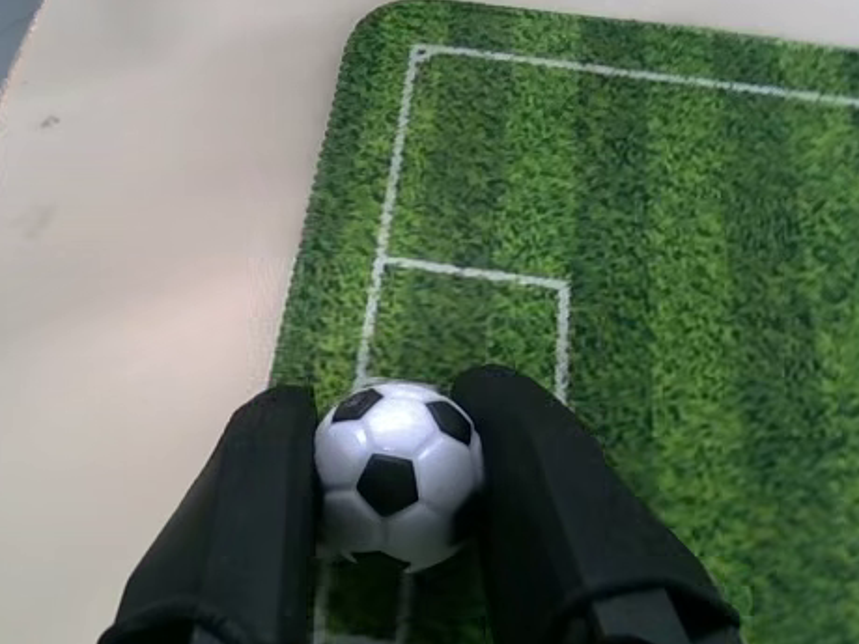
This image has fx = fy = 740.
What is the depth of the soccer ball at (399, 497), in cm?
8.4
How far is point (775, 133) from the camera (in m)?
0.129
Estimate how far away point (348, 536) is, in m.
0.082
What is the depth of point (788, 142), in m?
0.129
